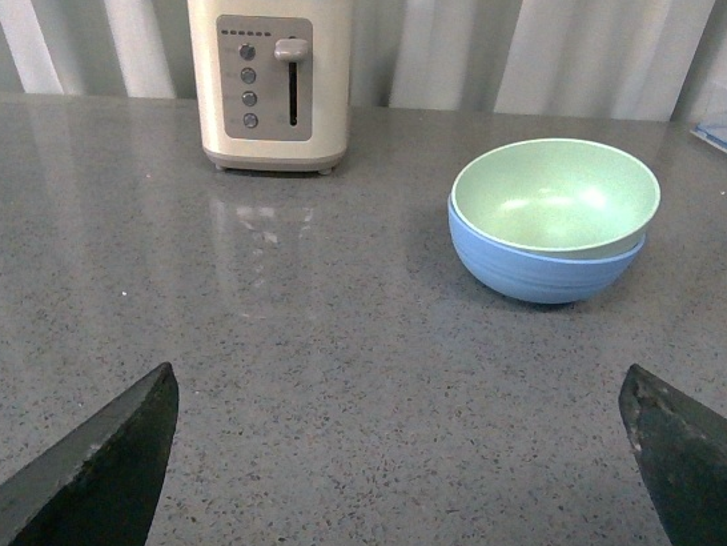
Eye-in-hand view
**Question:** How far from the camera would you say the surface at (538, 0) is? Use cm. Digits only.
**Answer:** 71.1

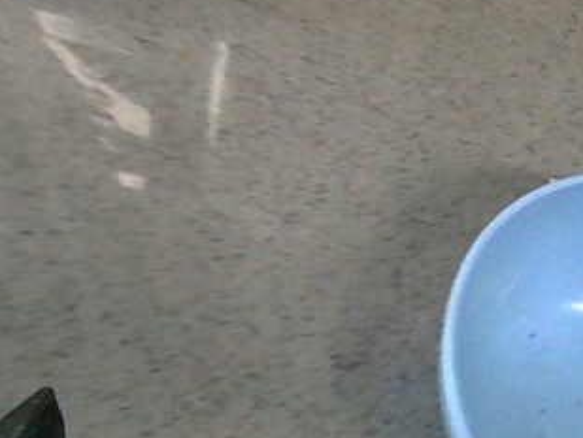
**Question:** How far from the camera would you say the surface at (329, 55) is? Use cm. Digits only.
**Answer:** 33.0

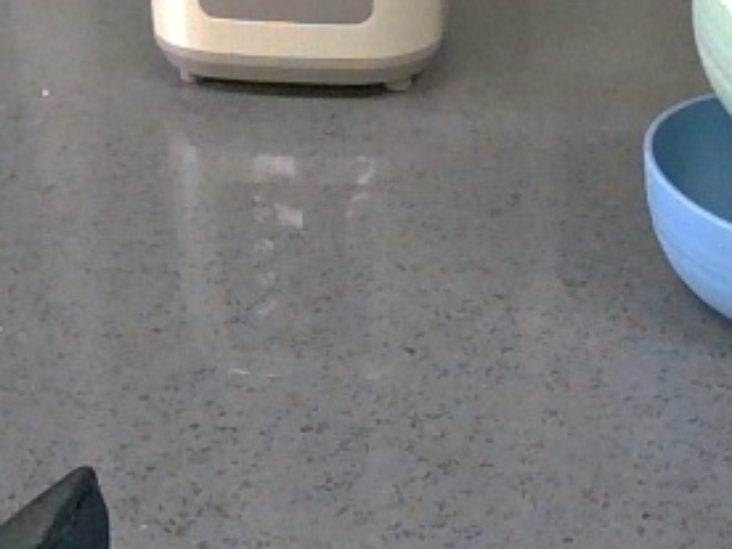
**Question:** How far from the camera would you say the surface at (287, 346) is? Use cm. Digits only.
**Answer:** 37.3

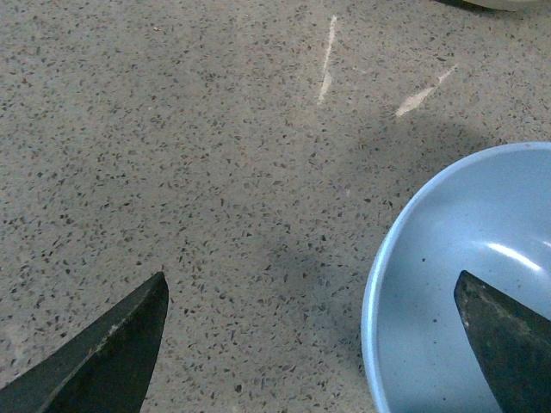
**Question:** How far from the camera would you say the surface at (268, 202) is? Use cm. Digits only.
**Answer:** 16.5

